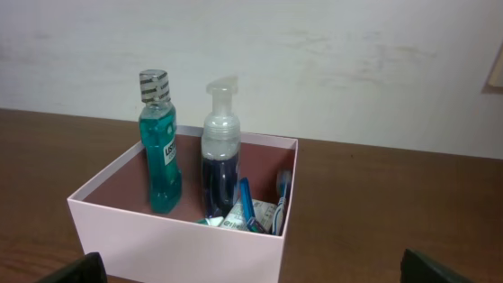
| the box at pixel (176,248) lateral offset from jaws | 2.4 inches to the left |
| remaining stroke from the fingertips to the box at pixel (176,248) | 4.9 inches |
